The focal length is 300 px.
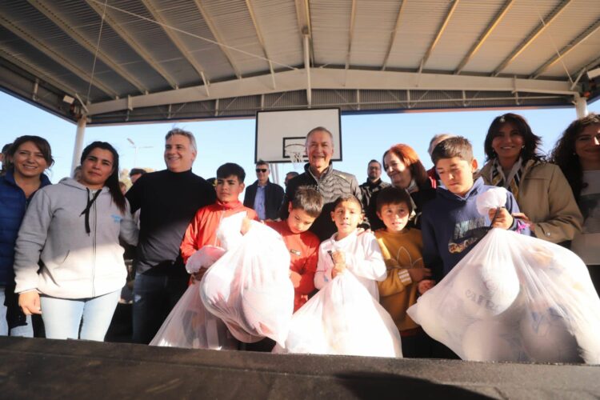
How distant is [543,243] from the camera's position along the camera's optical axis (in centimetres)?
91

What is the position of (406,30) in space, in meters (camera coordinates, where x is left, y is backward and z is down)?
(-2.03, -5.73, -3.25)

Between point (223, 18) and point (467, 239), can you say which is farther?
point (223, 18)

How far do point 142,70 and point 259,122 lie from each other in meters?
3.31

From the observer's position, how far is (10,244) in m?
1.32

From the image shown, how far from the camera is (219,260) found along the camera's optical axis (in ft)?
3.65

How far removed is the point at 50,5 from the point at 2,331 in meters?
5.95

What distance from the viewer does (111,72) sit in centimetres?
687

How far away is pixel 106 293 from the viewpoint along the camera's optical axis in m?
1.39

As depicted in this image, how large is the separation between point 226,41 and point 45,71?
14.2ft

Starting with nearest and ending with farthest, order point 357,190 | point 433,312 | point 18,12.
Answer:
point 433,312, point 357,190, point 18,12

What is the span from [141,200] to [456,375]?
66.6 inches

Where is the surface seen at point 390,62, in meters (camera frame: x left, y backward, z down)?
(-2.09, -6.87, -3.17)

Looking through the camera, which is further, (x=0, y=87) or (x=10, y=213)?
(x=0, y=87)

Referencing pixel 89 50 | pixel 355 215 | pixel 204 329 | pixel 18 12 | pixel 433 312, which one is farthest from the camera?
pixel 89 50

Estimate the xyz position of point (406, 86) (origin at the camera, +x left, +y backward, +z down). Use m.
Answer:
(-2.52, -7.10, -2.69)

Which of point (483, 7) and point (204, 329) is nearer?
point (204, 329)

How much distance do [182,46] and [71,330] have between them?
6174 millimetres

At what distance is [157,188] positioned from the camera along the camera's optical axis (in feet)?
5.59

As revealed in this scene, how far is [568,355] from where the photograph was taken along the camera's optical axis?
0.75 metres

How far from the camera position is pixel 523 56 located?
20.6 feet

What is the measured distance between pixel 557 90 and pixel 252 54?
691 centimetres

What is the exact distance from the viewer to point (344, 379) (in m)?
0.58
